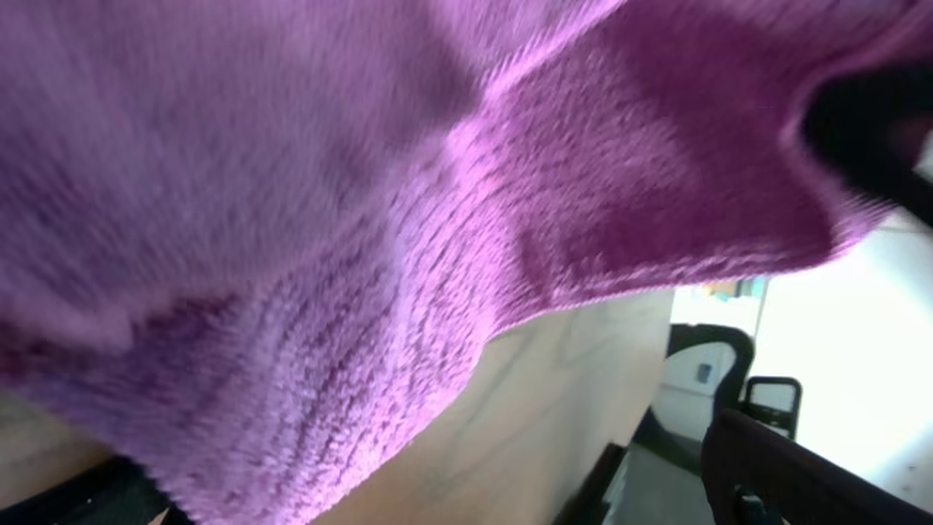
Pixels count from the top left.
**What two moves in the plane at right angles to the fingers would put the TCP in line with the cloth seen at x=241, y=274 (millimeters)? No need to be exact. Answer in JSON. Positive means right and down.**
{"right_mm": -43, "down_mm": -31}

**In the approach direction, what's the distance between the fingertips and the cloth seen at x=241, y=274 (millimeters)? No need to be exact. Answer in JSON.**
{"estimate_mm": 9}

